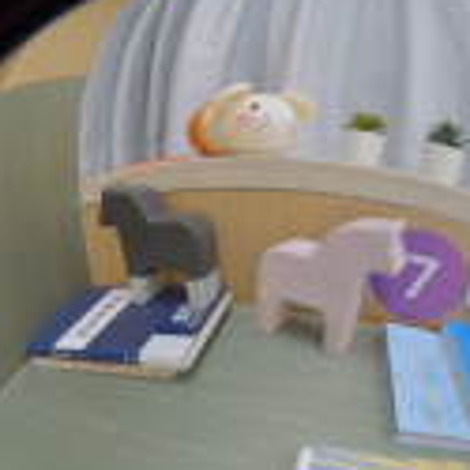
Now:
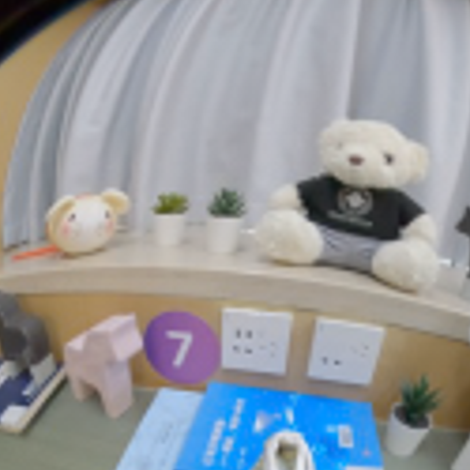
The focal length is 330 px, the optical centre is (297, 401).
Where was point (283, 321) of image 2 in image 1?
out of view
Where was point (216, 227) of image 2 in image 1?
[440, 155]
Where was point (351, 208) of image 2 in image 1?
out of view
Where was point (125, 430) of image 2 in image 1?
[363, 371]
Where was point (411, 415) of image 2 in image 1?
out of view
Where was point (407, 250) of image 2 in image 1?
out of view
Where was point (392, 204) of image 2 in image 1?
out of view
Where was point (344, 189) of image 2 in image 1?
out of view
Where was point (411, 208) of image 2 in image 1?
out of view
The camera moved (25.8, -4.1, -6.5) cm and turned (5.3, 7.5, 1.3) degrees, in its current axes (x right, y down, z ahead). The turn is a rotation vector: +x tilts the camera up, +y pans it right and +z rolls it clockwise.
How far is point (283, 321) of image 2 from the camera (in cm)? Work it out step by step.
Match in image 1: out of view, so can't triangulate
Depth by eye: about 40.5 cm
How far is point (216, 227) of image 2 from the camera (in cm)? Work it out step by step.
Match in image 1: (440, 155)
Lens distortion: too large to triangulate
Depth by eye: about 41.6 cm
